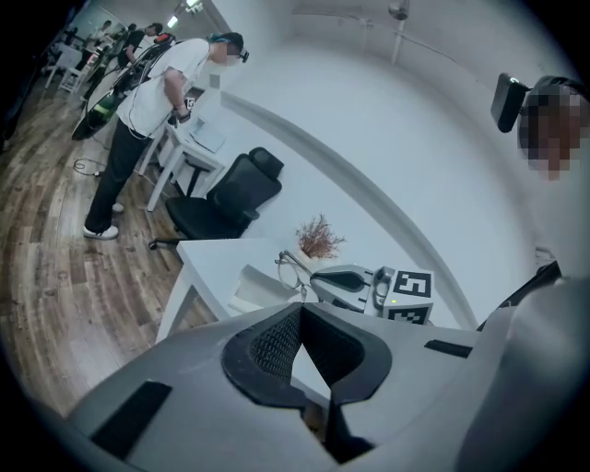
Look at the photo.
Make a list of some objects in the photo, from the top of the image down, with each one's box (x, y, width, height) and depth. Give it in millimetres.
- laptop: [190, 118, 36, 36]; 1092 mm
- black office chair: [148, 148, 136, 102]; 1137 mm
- dried reddish plant: [296, 214, 50, 45]; 607 mm

